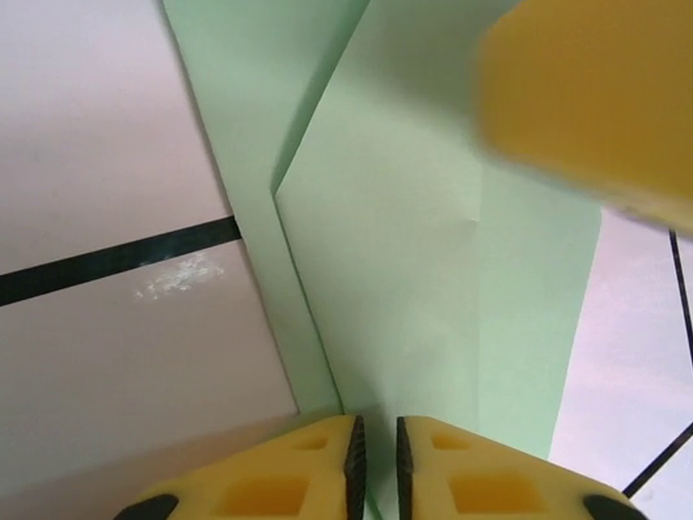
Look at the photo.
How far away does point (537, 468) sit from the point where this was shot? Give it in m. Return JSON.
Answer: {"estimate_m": 0.070}
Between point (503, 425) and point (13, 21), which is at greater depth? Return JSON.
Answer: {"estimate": "point (503, 425)"}
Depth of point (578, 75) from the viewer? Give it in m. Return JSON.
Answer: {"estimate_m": 0.050}
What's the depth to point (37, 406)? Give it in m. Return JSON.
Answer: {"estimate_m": 0.072}
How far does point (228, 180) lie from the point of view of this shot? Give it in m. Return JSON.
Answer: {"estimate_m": 0.086}
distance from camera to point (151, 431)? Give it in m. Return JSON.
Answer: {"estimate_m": 0.080}
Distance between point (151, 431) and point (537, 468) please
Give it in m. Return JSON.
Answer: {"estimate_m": 0.056}
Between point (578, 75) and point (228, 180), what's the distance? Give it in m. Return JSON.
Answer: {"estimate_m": 0.056}
